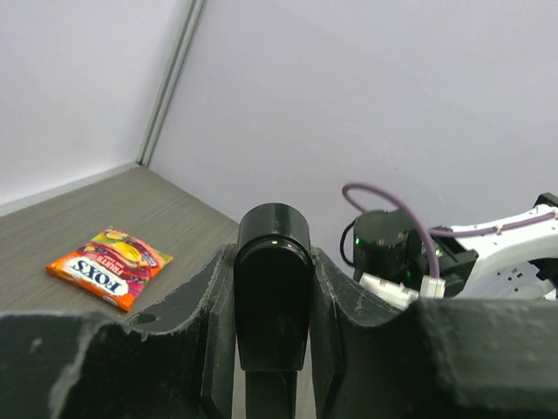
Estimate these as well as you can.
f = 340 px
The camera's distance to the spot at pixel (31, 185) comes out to 63.4 cm.
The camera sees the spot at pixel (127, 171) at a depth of 85.6 cm.
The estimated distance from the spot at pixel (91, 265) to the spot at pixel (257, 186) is 46.0 cm.
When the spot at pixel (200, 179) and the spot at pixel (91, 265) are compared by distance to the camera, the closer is the spot at pixel (91, 265).
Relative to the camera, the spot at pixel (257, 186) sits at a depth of 89.4 cm.
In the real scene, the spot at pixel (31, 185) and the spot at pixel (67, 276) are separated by 24.4 cm, point to point.
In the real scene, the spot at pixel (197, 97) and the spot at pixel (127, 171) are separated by 25.6 cm, point to point.
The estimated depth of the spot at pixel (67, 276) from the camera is 50.5 cm.
